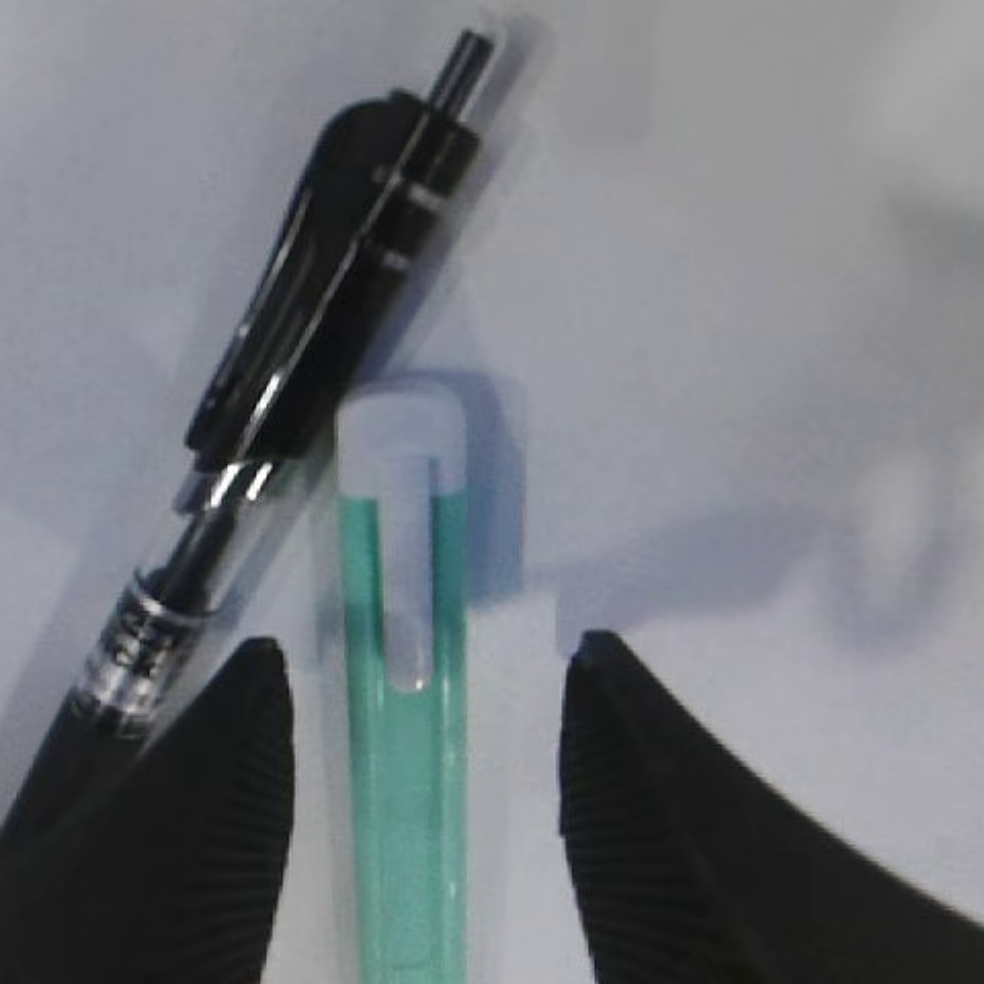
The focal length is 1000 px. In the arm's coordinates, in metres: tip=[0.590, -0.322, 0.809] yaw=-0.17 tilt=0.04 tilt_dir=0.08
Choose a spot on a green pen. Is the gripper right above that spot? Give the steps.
Green pen: pixel (404, 679)
Going straight down, the gripper lands at: (421, 658)
Error right in the image ≈ -0.002 m
Error up in the image ≈ -0.002 m
Image right, in the arm's axes = (cos(yaw), sin(yaw)) = (cos(-0.17), sin(-0.17)) = (0.986, -0.169)
Image up, in the arm's axes = (-sin(yaw), cos(yaw)) = (0.169, 0.986)
Move = error right × image right + error up × image up = -0.002 × (0.986, -0.169) + (-0.002) × (0.169, 0.986) = (-0.002, -0.002) m
New position = tip + move = (0.590, -0.322) + (-0.002, -0.002) = (0.588, -0.324) m
Length of the move = √((-0.002)² + (-0.002)²) = 0.003 m
Lined up (within 0.02 m)? 0.003 < 0.02, so yes
